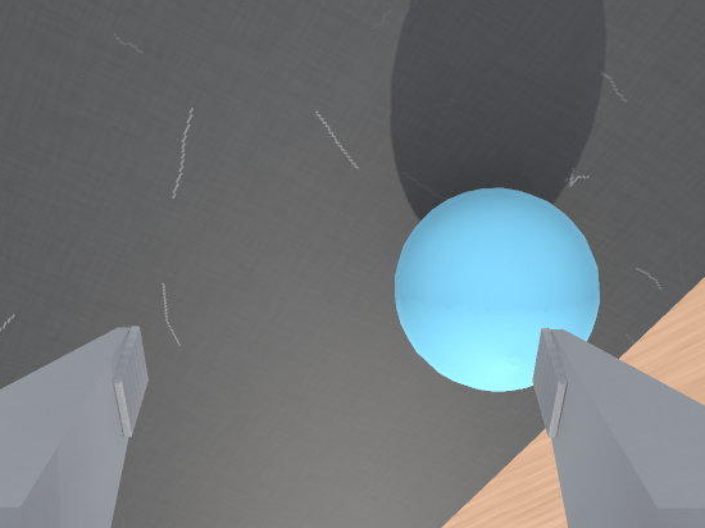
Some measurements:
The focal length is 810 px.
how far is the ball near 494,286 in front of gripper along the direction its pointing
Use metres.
0.050 metres
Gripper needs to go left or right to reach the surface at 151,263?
Left
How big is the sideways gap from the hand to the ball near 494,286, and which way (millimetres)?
38 millimetres right
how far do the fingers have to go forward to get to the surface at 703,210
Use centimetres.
10.2 centimetres
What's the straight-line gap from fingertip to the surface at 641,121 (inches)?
5.2 inches
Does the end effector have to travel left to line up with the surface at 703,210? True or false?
False
